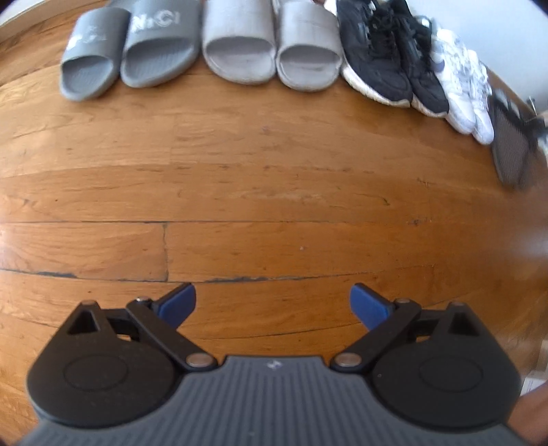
Given 20 centimeters, is the white sneakers seen at x=462, y=79 nearer the camera than that? True or false? Answer: False
What depth would a depth sensor at the camera report for the spot at x=121, y=257? Answer: 23.2 centimeters
In this picture, how far from the camera is the spot at x=350, y=280? Answer: 28.7 centimeters
What's the depth to the spot at x=293, y=91? Answer: 31.2 centimeters
Say which is more distant from the camera: the spot at x=446, y=202 or the spot at x=279, y=289. Answer: The spot at x=446, y=202
Compute the depth of the spot at x=239, y=79 in camera coordinates. Answer: 28.4 centimeters
What is the Euclidean distance between the white sneakers seen at x=462, y=79 and the spot at x=239, y=79? Answer: 45.3 centimeters
i need the depth for the spot at x=403, y=102 Answer: 31.3 centimeters
